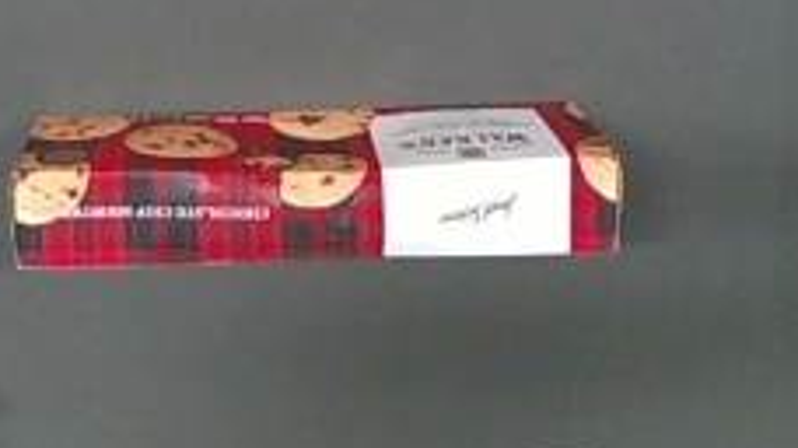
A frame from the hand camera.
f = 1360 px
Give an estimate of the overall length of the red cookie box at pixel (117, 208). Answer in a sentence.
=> The span of the red cookie box at pixel (117, 208) along its longest direction is 9.3 inches.
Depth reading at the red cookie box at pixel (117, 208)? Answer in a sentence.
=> Seen from the camera, the red cookie box at pixel (117, 208) lies at a depth of 20.6 inches.
